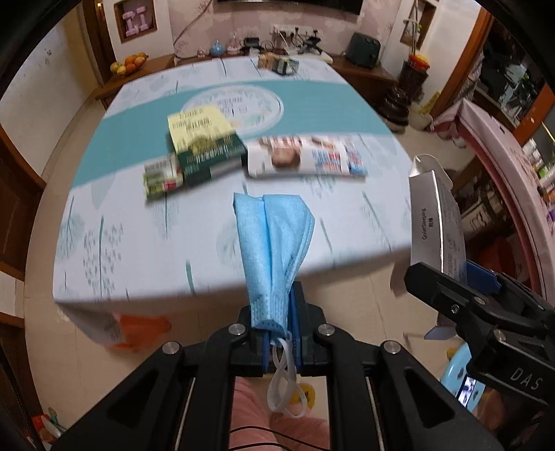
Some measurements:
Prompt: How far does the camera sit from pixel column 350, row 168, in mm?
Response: 281

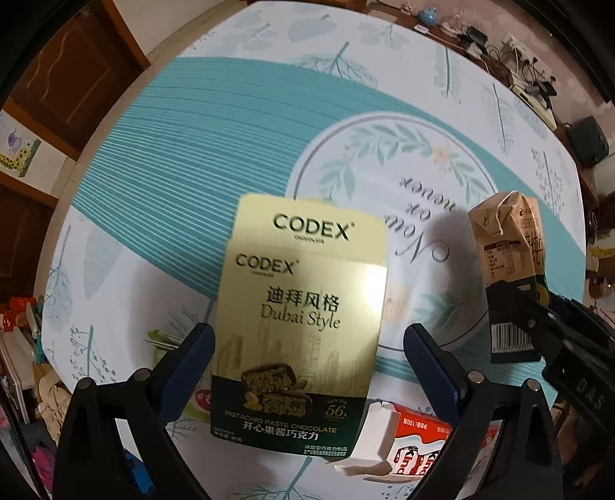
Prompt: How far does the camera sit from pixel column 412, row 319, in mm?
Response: 143

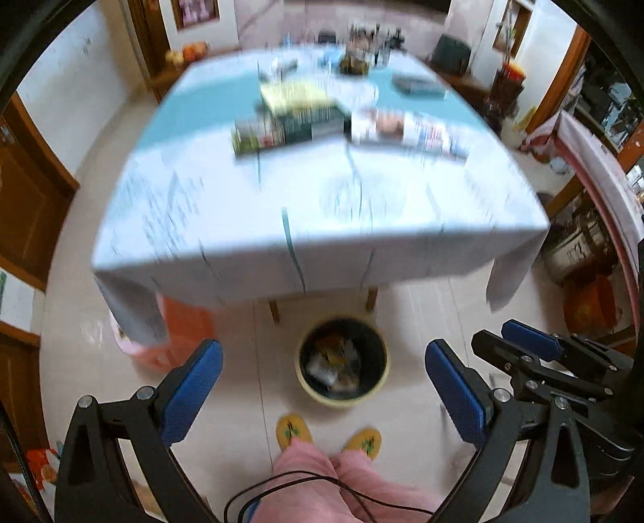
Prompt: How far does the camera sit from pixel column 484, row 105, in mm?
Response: 1107

